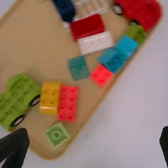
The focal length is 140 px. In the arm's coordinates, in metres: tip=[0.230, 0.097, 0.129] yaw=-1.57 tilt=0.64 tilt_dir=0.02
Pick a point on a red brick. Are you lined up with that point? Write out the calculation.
Red brick: at (68, 105)
Going straight down, the gripper lands at: (96, 119)
Offset right in the image ≈ -0.052 m
Offset up in the image ≈ 0.027 m
Image right, in the arm's axes = (cos(yaw), sin(yaw)) = (cos(-1.57), sin(-1.57)) = (0.001, -1.000)
Image up, in the arm's axes = (-sin(yaw), cos(yaw)) = (1.000, 0.001)
Move = offset right × image right + offset up × image up = -0.052 × (0.001, -1.000) + 0.027 × (1.000, 0.001) = (0.027, 0.052) m
Target = tip + move = (0.230, 0.097) + (0.027, 0.052) = (0.257, 0.149) m
Length of the move = √(0.027² + 0.052²) = 0.059 m
Lined up (within 0.02 m)? 0.059 ≥ 0.02, so no
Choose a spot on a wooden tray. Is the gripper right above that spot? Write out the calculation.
Wooden tray: at (46, 38)
Going straight down, the gripper lands at: (96, 119)
Offset right in the image ≈ -0.103 m
Offset up in the image ≈ 0.164 m
Image right, in the arm's axes = (cos(yaw), sin(yaw)) = (cos(-1.57), sin(-1.57)) = (0.001, -1.000)
Image up, in the arm's axes = (-sin(yaw), cos(yaw)) = (1.000, 0.001)
Move = offset right × image right + offset up × image up = -0.103 × (0.001, -1.000) + 0.164 × (1.000, 0.001) = (0.164, 0.103) m
Target = tip + move = (0.230, 0.097) + (0.164, 0.103) = (0.394, 0.200) m
Length of the move = √(0.164² + 0.103²) = 0.194 m
Lined up (within 0.02 m)? 0.194 ≥ 0.02, so no
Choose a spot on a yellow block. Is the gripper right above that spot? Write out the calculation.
Yellow block: at (50, 98)
Going straight down, the gripper lands at: (96, 119)
Offset right in the image ≈ -0.082 m
Offset up in the image ≈ 0.038 m
Image right, in the arm's axes = (cos(yaw), sin(yaw)) = (cos(-1.57), sin(-1.57)) = (0.001, -1.000)
Image up, in the arm's axes = (-sin(yaw), cos(yaw)) = (1.000, 0.001)
Move = offset right × image right + offset up × image up = -0.082 × (0.001, -1.000) + 0.038 × (1.000, 0.001) = (0.038, 0.082) m
Target = tip + move = (0.230, 0.097) + (0.038, 0.082) = (0.268, 0.179) m
Length of the move = √(0.038² + 0.082²) = 0.090 m
Lined up (within 0.02 m)? 0.090 ≥ 0.02, so no
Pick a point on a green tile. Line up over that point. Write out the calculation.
Green tile: at (57, 135)
Going straight down, the gripper lands at: (96, 119)
Offset right in the image ≈ -0.068 m
Offset up in the image ≈ -0.025 m
Image right, in the arm's axes = (cos(yaw), sin(yaw)) = (cos(-1.57), sin(-1.57)) = (0.001, -1.000)
Image up, in the arm's axes = (-sin(yaw), cos(yaw)) = (1.000, 0.001)
Move = offset right × image right + offset up × image up = -0.068 × (0.001, -1.000) + (-0.025) × (1.000, 0.001) = (-0.025, 0.068) m
Target = tip + move = (0.230, 0.097) + (-0.025, 0.068) = (0.205, 0.165) m
Length of the move = √((-0.025)² + 0.068²) = 0.072 m
Lined up before the move (within 0.02 m)? 0.072 ≥ 0.02, so no
